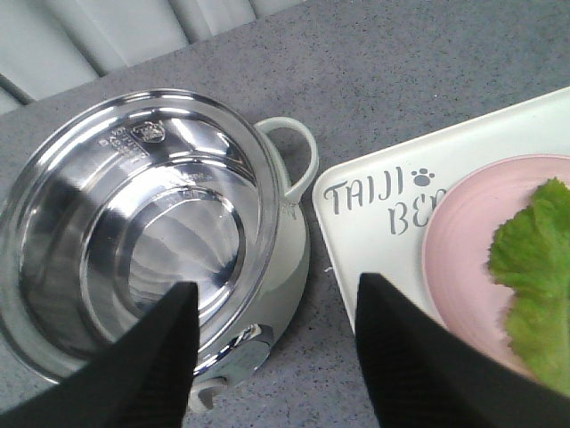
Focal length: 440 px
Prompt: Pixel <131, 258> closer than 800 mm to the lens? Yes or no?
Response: Yes

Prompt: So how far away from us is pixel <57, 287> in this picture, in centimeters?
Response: 39

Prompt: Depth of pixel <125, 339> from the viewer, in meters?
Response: 0.09

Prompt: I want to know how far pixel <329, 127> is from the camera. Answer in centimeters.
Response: 49

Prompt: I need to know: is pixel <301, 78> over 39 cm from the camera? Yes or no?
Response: Yes

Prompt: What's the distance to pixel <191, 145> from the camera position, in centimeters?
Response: 42

